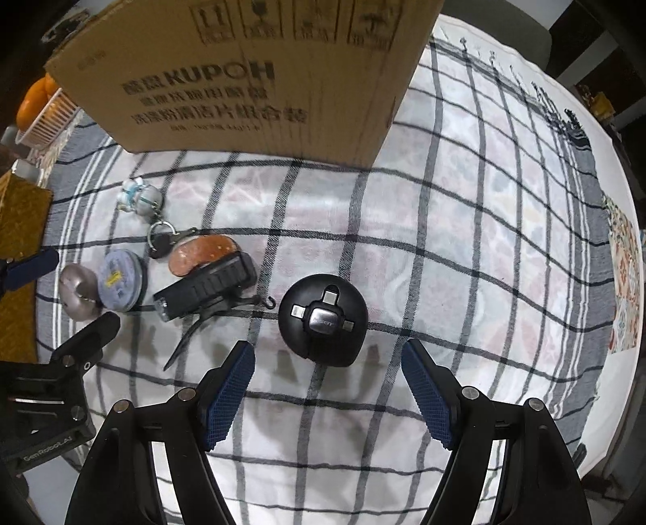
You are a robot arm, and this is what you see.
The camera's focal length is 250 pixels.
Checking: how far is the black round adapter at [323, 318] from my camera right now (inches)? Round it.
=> About 6 in.
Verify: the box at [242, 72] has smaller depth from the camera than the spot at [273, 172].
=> yep
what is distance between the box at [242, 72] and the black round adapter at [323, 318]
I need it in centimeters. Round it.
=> It's about 14 cm.
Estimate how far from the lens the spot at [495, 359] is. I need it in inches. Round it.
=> 7 in or so.
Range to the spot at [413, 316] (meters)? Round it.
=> Around 0.17 m.
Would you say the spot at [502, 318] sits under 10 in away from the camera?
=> yep
